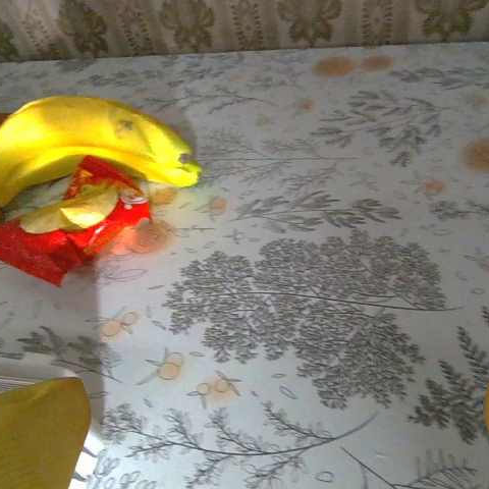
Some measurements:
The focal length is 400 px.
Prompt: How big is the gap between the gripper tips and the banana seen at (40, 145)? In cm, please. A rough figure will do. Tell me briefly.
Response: Estimated at 28 centimetres.

